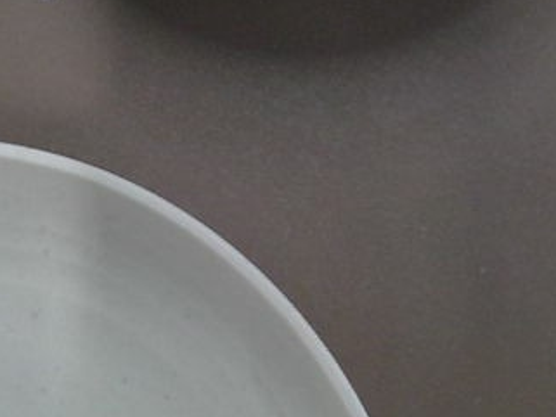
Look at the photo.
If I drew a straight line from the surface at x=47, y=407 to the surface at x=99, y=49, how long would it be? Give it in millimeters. Straight line: 84 millimeters.
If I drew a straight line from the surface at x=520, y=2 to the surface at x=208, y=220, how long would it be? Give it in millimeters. Straight line: 88 millimeters.
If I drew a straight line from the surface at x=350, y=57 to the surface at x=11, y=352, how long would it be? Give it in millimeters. Straight line: 103 millimeters.
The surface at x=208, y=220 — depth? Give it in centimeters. 18 centimeters, roughly.
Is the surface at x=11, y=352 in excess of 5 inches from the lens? yep
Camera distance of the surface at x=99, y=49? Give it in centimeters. 19 centimeters or so.
